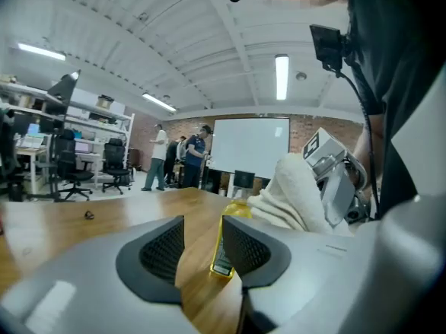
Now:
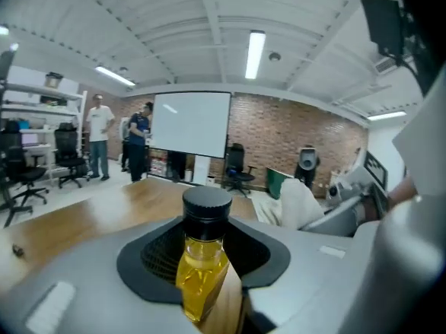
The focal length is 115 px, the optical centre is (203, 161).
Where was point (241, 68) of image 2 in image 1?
[271, 90]
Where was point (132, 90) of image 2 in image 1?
[173, 115]
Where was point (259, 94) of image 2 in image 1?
[292, 114]
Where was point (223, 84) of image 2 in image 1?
[256, 106]
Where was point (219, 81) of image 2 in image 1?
[252, 104]
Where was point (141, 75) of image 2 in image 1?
[181, 102]
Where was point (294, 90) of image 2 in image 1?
[326, 106]
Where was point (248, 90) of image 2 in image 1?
[280, 110]
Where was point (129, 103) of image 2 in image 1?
[170, 126]
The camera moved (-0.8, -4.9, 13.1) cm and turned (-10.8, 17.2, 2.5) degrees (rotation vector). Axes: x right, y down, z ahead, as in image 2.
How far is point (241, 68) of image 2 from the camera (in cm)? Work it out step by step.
Same point in image 1: (271, 90)
Lens distortion: too large to triangulate
Depth by eye: about 221.3 cm
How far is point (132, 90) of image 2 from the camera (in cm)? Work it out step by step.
Same point in image 1: (173, 115)
Lens distortion: too large to triangulate
Depth by eye: about 339.2 cm
